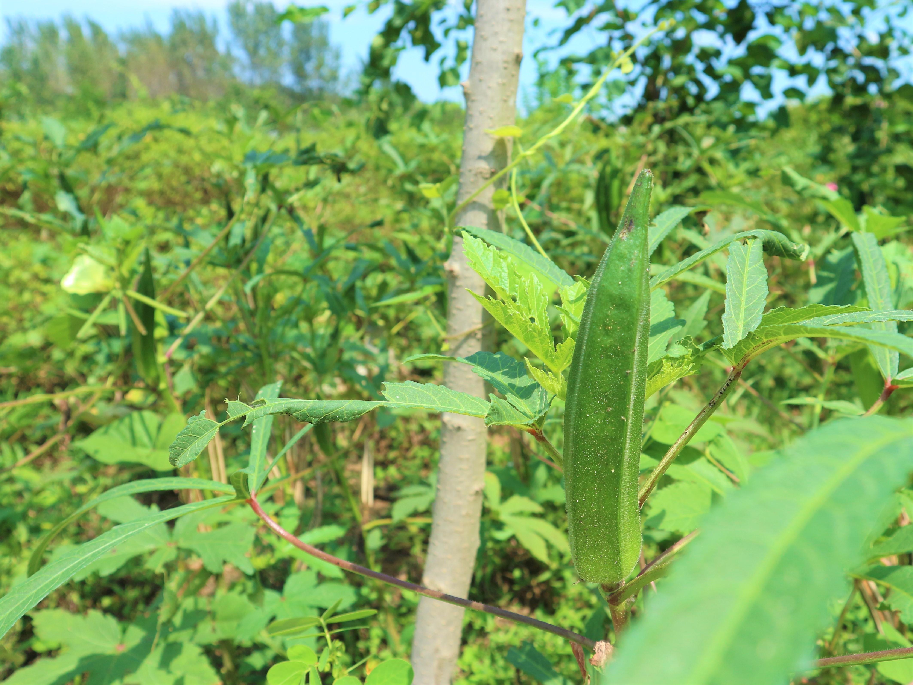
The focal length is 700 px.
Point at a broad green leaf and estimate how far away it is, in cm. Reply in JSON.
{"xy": [118, 494], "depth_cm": 29.8}
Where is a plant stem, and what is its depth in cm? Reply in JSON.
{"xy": [417, 588], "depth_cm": 27.2}
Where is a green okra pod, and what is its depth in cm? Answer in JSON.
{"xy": [608, 401], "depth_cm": 21.6}
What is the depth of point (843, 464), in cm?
14.8
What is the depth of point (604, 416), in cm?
21.8
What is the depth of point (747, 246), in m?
0.26
